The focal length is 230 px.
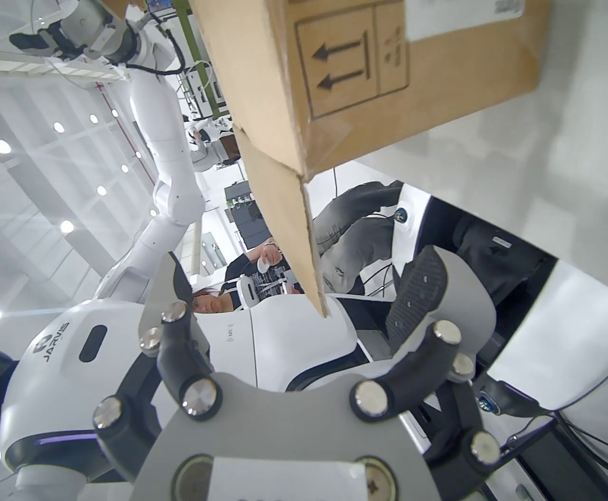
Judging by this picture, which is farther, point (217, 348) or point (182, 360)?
point (217, 348)

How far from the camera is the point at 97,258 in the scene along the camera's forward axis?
4450mm

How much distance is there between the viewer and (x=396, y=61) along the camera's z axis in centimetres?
8.2

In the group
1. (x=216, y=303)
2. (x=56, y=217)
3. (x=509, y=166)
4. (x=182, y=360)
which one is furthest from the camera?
(x=56, y=217)

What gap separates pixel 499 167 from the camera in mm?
165

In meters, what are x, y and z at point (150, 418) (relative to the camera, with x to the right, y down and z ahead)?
(-0.045, 0.054, 0.065)

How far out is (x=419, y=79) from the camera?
0.090 m

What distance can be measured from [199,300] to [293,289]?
1.405 ft

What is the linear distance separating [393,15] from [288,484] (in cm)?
13.6

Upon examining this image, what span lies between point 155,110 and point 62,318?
42.0 centimetres

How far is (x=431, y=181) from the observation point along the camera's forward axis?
0.238 m

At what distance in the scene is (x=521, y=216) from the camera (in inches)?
6.44

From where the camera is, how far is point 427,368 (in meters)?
0.061

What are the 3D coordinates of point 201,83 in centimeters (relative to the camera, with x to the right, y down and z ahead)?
(-68.8, -113.1, 155.9)

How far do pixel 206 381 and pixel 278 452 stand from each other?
25mm

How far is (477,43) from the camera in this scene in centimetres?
9.1

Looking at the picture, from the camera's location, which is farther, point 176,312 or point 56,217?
point 56,217

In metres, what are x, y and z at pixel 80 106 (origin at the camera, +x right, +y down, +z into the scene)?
(-4.785, -2.980, 4.569)

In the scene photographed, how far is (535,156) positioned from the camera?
0.455ft

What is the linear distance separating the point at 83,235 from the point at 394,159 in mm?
5863

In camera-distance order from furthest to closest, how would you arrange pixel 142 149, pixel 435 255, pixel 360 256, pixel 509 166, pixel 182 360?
pixel 142 149 → pixel 360 256 → pixel 509 166 → pixel 435 255 → pixel 182 360

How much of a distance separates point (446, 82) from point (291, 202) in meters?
0.092

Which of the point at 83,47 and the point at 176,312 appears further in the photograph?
the point at 83,47
